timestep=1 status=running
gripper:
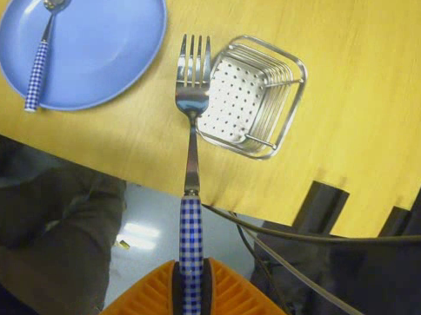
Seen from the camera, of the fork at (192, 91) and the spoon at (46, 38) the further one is the spoon.
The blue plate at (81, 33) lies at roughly 27.7 cm from the camera.
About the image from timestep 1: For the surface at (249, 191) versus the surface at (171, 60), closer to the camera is the surface at (171, 60).
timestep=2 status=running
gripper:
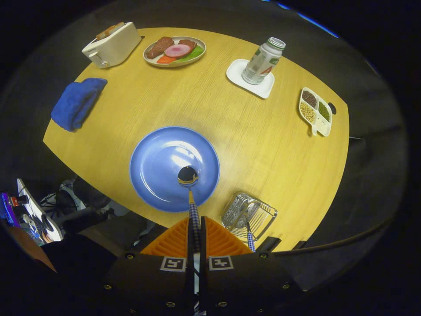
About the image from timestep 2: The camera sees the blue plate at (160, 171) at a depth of 31.8 cm.
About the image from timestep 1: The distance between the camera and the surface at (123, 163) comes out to 32.2 cm.
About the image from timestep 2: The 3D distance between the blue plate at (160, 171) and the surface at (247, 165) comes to 21.4 cm.
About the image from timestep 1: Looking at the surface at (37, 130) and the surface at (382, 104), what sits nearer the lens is the surface at (37, 130).
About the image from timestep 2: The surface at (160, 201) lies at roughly 30.6 cm from the camera.
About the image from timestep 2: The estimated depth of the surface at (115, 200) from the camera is 30.7 cm.
